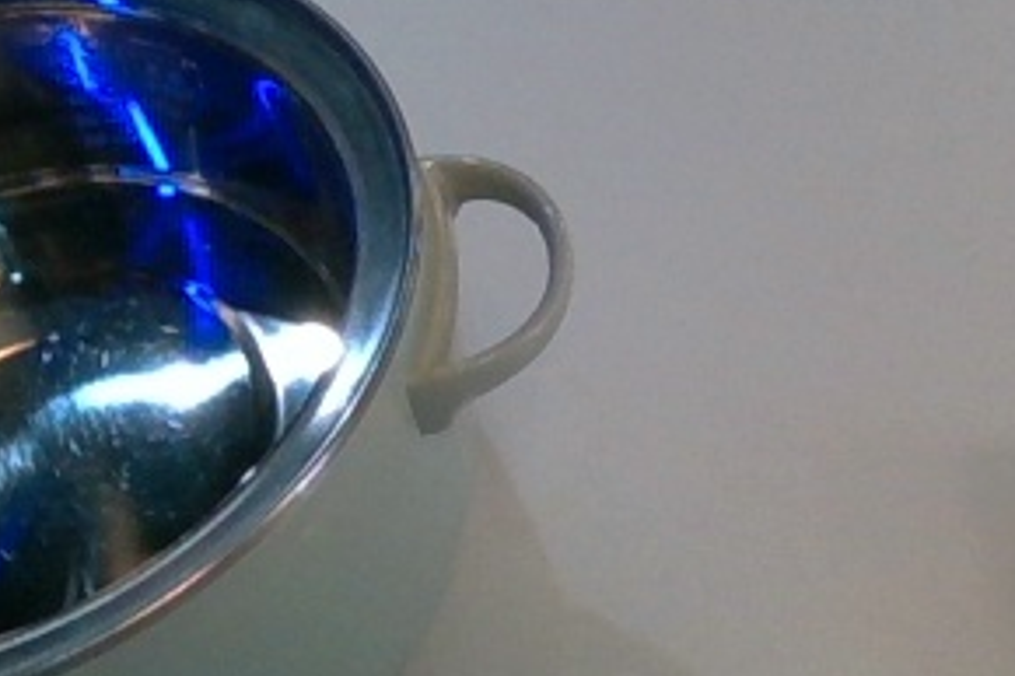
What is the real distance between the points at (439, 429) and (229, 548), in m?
0.07
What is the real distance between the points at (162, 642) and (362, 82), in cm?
16.1
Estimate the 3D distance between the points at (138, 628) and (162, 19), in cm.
19.9
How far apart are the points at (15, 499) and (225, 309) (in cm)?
8.4
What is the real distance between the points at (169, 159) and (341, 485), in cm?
13.2
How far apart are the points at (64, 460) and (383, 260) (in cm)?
13.4
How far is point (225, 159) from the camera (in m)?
0.39
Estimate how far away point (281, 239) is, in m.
0.45
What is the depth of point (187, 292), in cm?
43.6
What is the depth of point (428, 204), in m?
0.35
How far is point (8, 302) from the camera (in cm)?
42.5
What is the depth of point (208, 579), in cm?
28.1
